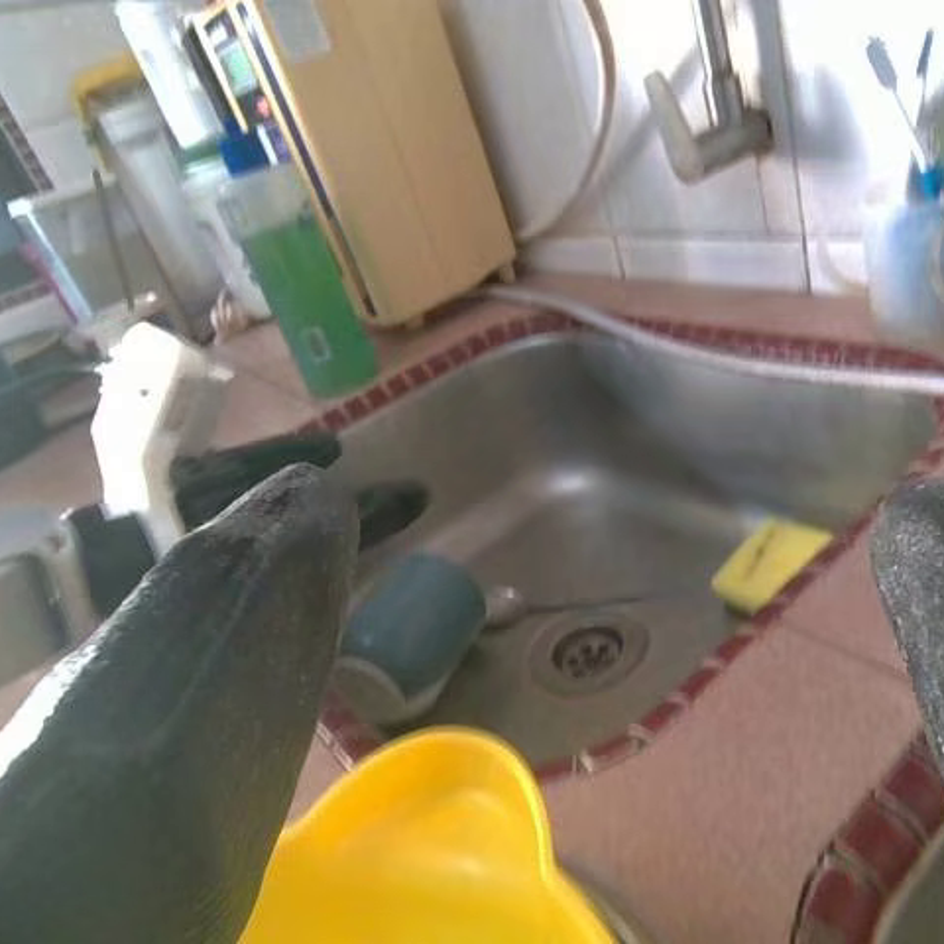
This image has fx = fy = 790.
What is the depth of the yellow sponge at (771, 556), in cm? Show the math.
Real size ≈ 7.2 cm
Edges: (726, 601), (803, 525)
Size in the image = sqrt((803 - 726)^2 + (601 - 525)^2) = 108 px
Distance = focal length * real size / size in the image = 790 * 7.2 / 108 = 52.7 cm
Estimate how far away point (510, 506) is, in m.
0.685
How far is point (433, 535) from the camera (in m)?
0.657
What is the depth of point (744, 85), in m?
0.504
